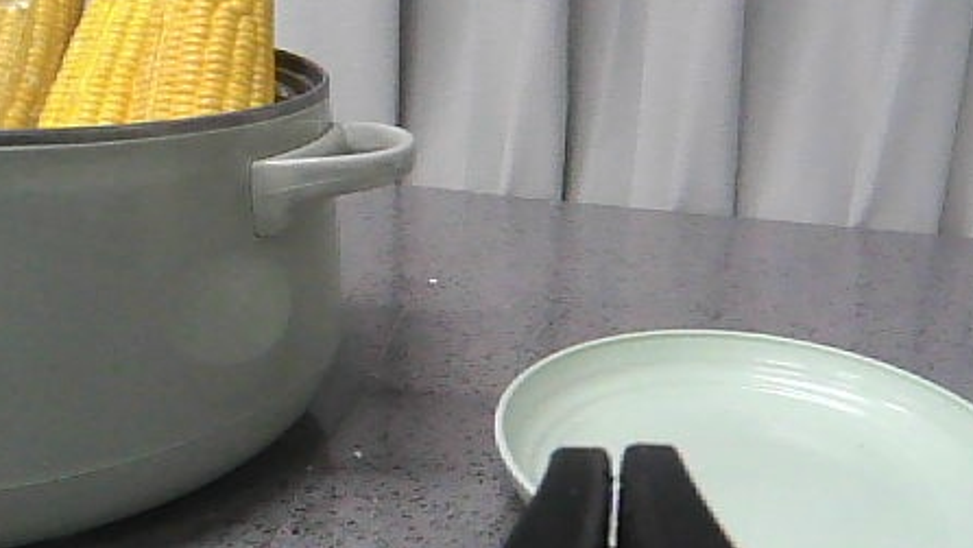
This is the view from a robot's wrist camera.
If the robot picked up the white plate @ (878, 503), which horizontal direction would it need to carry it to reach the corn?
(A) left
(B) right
(A)

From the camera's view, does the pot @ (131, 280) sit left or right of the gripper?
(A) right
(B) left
(B)

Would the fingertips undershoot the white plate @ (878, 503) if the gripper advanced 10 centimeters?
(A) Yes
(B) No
(A)

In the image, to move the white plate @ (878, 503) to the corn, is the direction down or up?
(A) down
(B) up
(B)

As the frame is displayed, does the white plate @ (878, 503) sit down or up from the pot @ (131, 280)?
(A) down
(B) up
(A)

